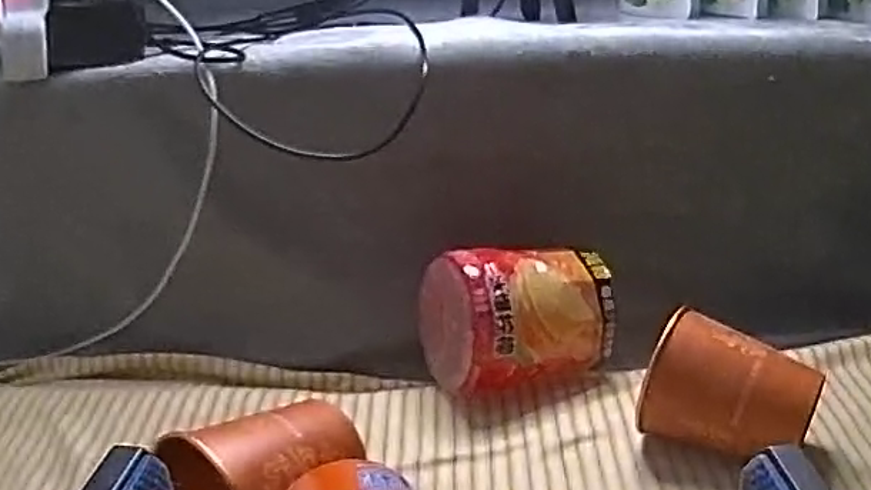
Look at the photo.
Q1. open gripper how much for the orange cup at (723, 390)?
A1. 59mm.

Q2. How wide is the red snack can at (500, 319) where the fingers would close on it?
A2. 77mm.

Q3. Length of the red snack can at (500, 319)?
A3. 116mm.

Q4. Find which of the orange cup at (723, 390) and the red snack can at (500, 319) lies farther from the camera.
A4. The red snack can.

